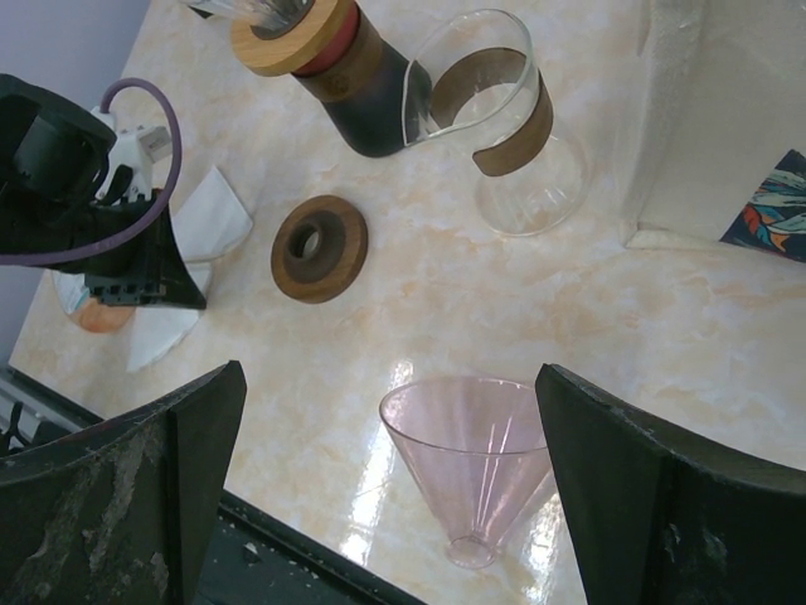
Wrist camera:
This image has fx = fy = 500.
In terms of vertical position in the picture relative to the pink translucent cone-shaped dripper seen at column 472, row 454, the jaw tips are further up.
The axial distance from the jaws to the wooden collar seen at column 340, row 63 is 10.9 inches.
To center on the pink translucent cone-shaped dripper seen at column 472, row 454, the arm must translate right.
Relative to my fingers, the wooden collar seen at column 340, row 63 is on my left.
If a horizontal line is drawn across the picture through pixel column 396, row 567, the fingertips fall above it.
